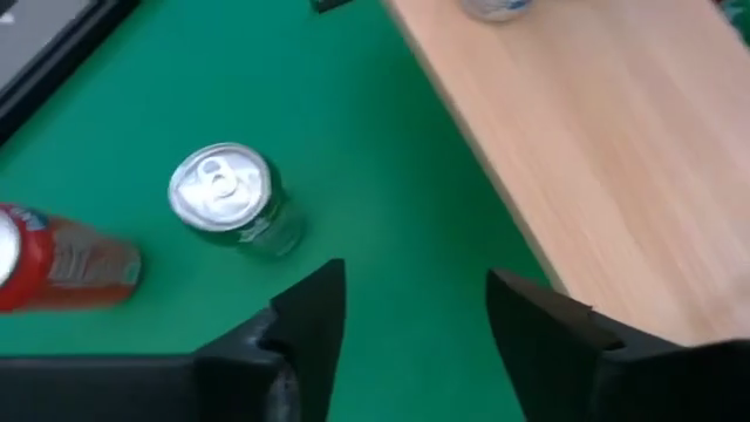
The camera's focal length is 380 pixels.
In camera coordinates, the red can has a depth of 9 inches.
With the gripper as reference, the red can sits to the left.
For the arm to point straight at the wooden board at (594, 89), its up/down shift in the gripper's own frame is 2 inches up.
Seen from the wrist camera, the wooden board is offset from the fingertips by 5 inches to the right.
Measured along the approach axis, the fingertips are short of the wooden board by 6 inches.
